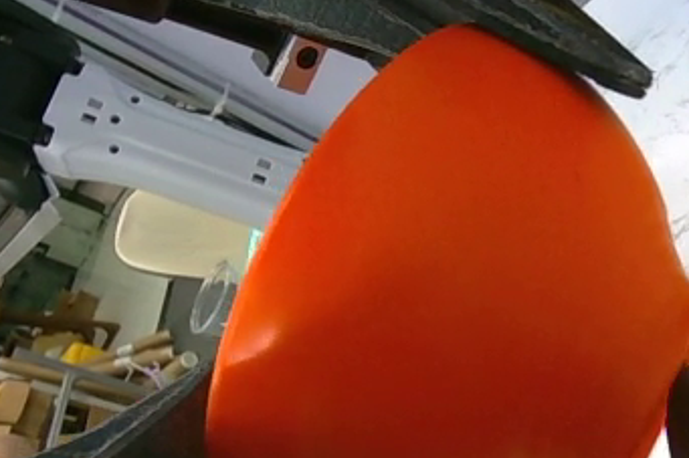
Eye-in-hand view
### To get rid of the part of the orange bowl @ (x=469, y=319) with a single half-width crop, which side should I cut away, right or left?
Right.

### If x were measured leftward from the right edge, which of the orange bowl @ (x=469, y=319) and the image centre would have the higher x, the centre or the object?
The centre.

